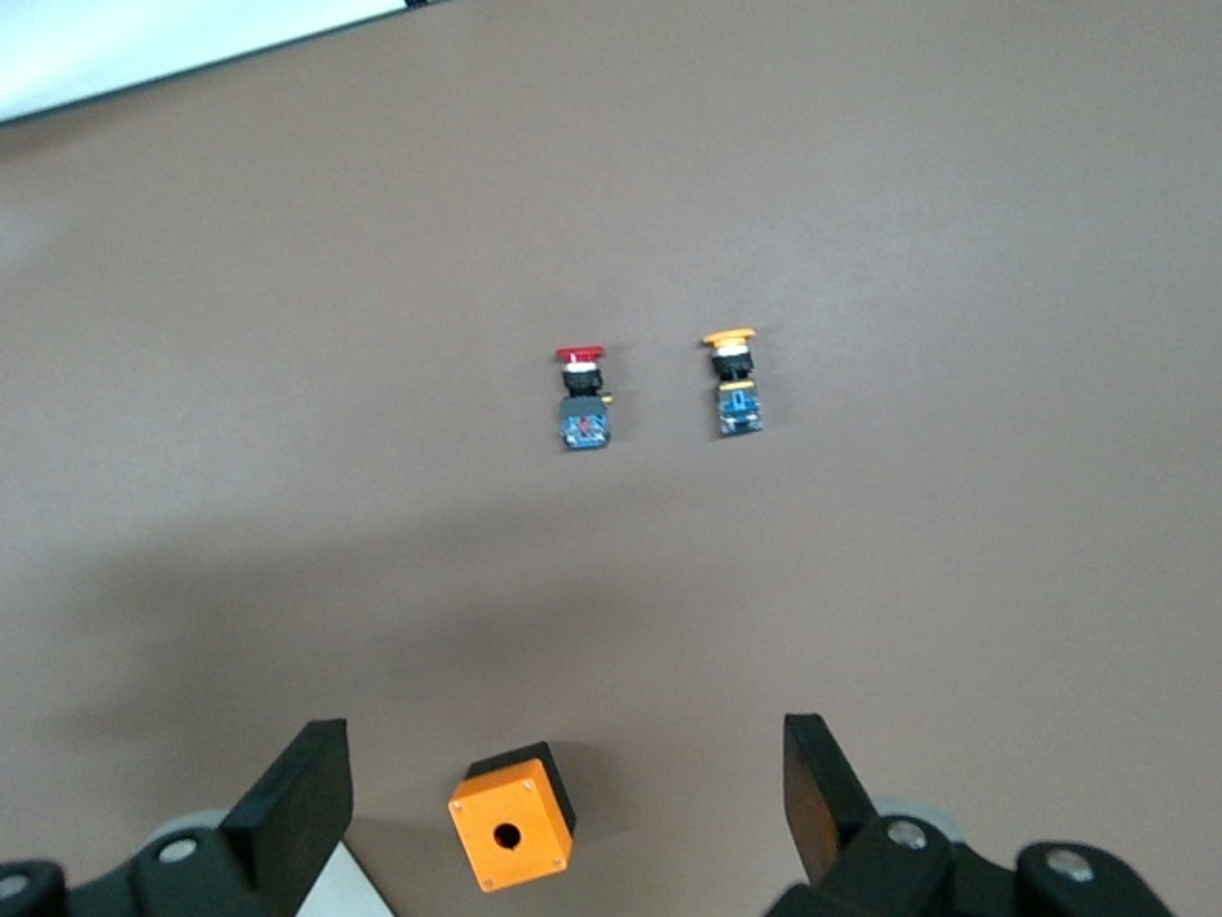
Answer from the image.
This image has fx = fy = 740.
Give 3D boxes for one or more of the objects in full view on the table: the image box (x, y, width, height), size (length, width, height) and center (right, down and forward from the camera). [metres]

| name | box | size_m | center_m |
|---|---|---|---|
| orange and black cube | [449, 741, 126, 151] | [0.086, 0.081, 0.062] | [-0.073, 0.283, 0.595] |

